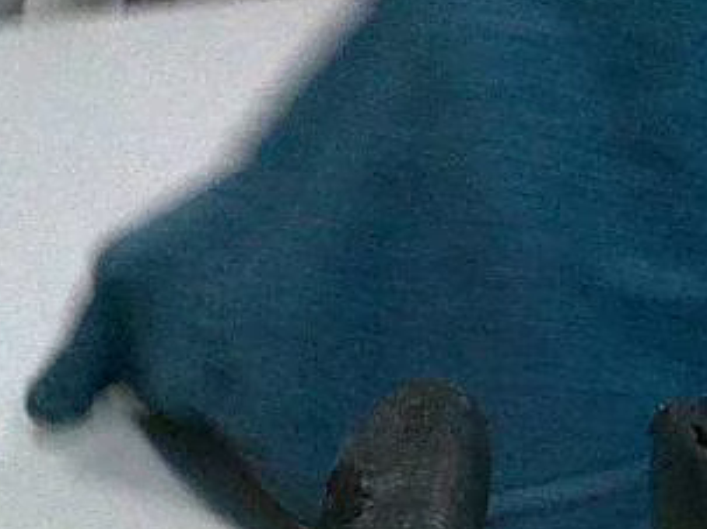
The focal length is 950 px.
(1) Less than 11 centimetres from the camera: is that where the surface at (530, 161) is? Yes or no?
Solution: No
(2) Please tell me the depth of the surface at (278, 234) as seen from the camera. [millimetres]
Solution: Around 249 millimetres.
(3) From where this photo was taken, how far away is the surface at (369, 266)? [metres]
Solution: Maybe 0.220 metres.
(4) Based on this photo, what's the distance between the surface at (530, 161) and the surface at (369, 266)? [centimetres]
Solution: Looks like 4.9 centimetres.
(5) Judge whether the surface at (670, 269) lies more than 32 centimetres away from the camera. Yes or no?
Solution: No
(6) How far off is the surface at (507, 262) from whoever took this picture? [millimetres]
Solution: It's roughly 188 millimetres from the lens.
